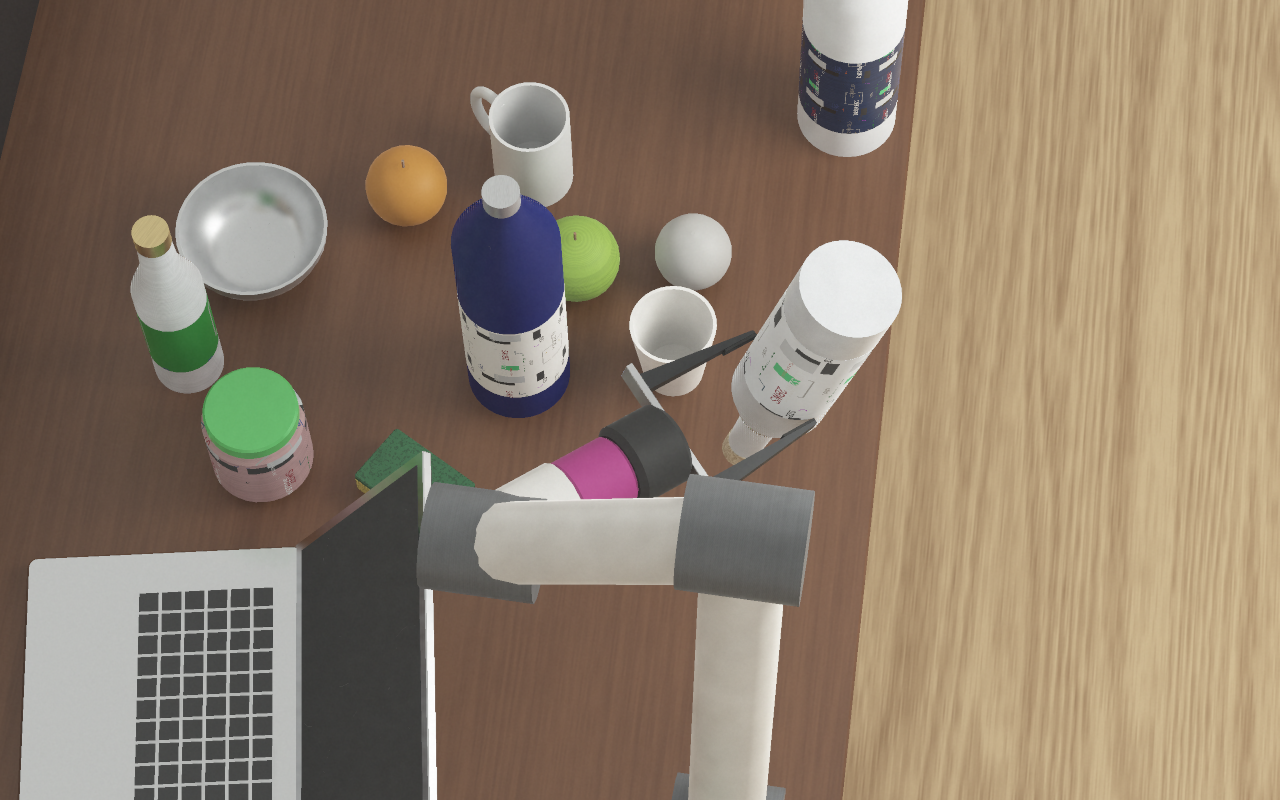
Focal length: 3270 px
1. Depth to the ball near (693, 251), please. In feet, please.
9.2 feet.
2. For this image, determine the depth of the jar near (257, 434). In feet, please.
8.8 feet.
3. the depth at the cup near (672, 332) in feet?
9.2 feet.
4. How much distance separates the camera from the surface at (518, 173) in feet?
9.3 feet.
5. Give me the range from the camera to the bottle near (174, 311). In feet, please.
8.8 feet.
